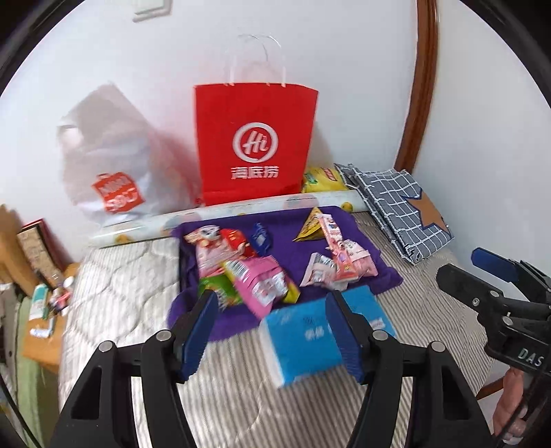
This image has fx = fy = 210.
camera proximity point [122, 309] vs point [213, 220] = Point [122, 309]
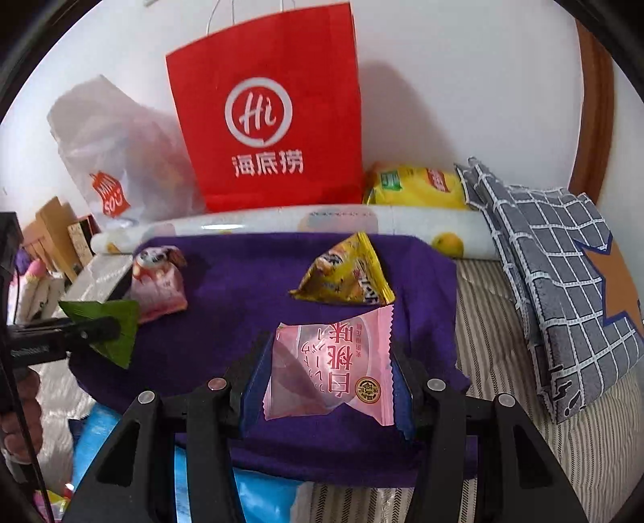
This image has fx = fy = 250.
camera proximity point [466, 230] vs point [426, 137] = Point [466, 230]
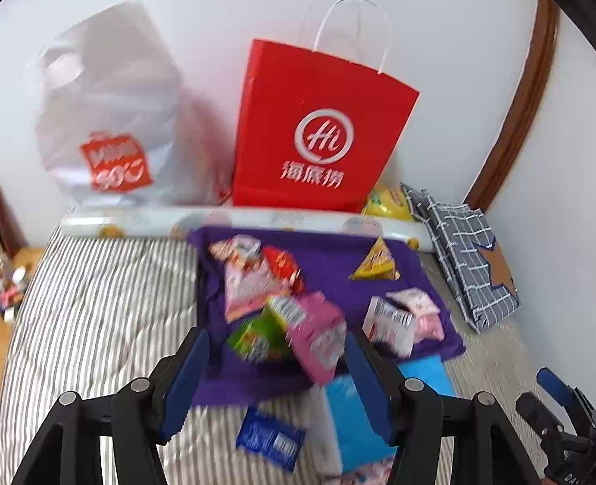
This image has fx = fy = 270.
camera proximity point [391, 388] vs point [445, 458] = Point [391, 388]
